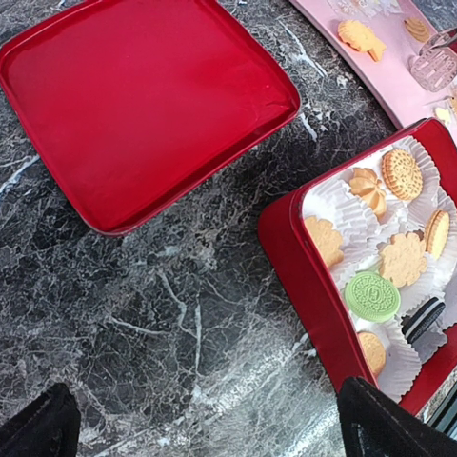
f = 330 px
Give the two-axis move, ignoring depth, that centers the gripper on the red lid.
50mm to the left and 86mm up in the gripper's frame.

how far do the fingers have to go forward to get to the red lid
178mm along the approach axis.

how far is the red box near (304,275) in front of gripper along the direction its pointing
Looks like 99mm.

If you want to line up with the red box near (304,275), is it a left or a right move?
Right, as far as I can tell.

